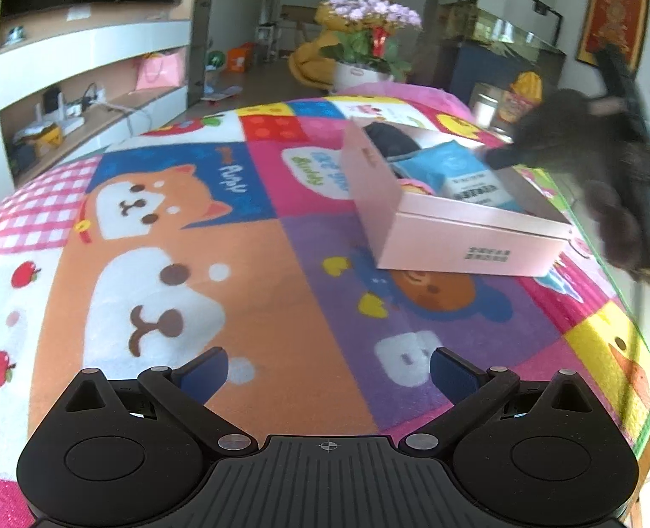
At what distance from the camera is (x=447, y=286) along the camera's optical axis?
9.56 inches

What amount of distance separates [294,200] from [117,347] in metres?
0.206

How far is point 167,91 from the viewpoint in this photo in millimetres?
1679

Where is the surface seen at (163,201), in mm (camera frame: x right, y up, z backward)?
(-153, 60, -271)

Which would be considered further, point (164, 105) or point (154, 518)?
point (164, 105)

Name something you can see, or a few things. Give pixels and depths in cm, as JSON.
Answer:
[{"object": "open pink box", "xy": [467, 243], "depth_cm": 23.3}, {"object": "flower pot", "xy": [361, 73], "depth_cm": 108.7}, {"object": "blue packet", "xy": [459, 171], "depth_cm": 25.9}]

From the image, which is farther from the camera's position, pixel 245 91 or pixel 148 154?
pixel 245 91

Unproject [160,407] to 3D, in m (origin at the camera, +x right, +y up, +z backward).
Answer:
(-0.044, -0.038, -0.071)

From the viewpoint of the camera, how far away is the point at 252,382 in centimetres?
15.8

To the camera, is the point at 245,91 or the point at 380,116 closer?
the point at 380,116

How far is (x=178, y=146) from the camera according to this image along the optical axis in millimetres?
359

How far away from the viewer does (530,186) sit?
0.293 m

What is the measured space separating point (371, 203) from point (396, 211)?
0.052 meters

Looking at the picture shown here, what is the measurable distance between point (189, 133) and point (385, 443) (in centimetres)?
44.4

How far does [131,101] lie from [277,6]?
4595 mm

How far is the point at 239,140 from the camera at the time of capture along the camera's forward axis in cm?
39.8

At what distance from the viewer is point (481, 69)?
1764 mm

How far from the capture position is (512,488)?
40 millimetres
